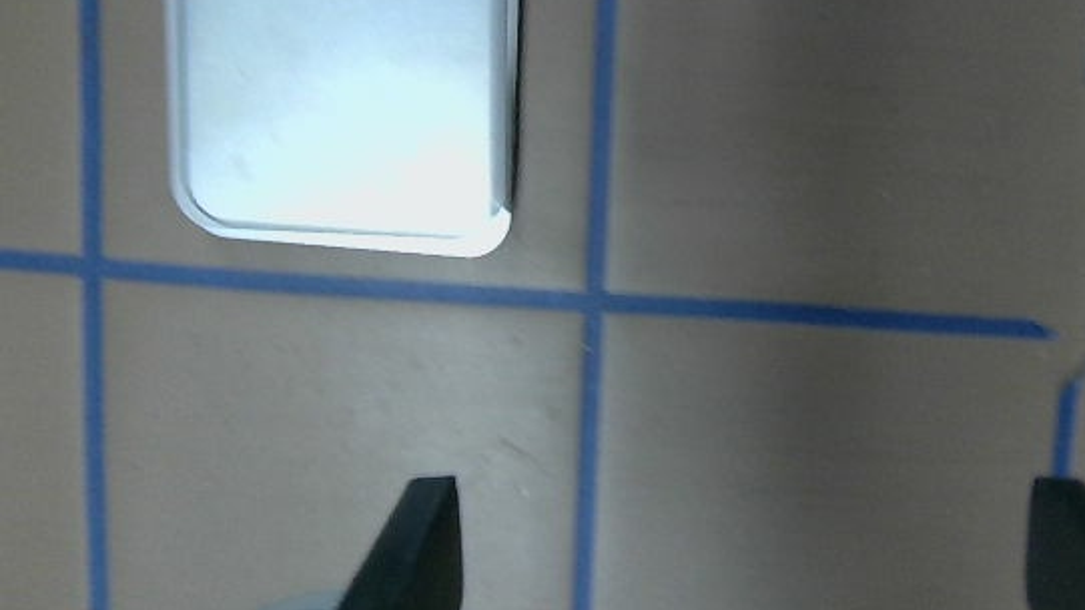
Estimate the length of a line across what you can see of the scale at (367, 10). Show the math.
Physical size ≈ 15.4 cm
Edges: (168, 4), (519, 15)
Size in pixels = √((519 - 168)² + (15 - 4)²) = 351 px
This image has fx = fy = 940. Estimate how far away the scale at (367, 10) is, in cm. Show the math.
Distance = focal length × physical size / size in pixels = 940 × 15.4 / 351 = 41.2 cm
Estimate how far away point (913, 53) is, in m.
0.45
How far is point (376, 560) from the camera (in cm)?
11.4
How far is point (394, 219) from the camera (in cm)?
43.1
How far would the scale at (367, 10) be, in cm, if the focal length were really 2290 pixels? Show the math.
Distance = focal length × physical size / size in pixels = 2290 × 15.4 / 351 = 100.5 cm
